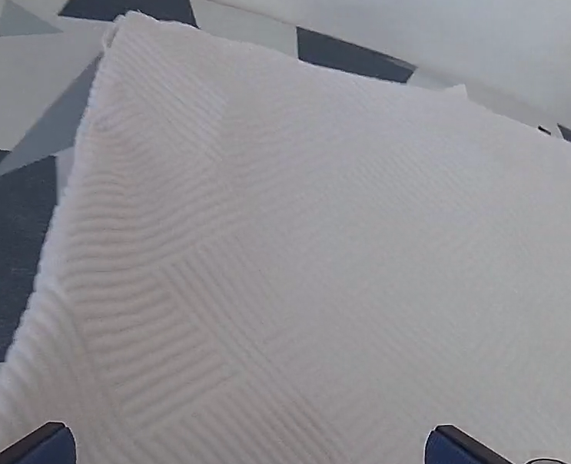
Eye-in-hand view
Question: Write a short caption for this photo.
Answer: Pale ribbed cloth on a geometric-patterned surface

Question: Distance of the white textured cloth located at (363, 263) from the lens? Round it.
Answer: Its depth is about 28 cm.

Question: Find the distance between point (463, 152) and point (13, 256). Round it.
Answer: Just about 28 cm.

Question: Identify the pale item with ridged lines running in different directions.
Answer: It is a piece of textured fabric, possibly a towel or blanket.

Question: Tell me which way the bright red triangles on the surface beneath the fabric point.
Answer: No red triangles; the shapes are grey, dark and pale.

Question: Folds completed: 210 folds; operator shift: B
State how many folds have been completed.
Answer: 210 folds have been completed.

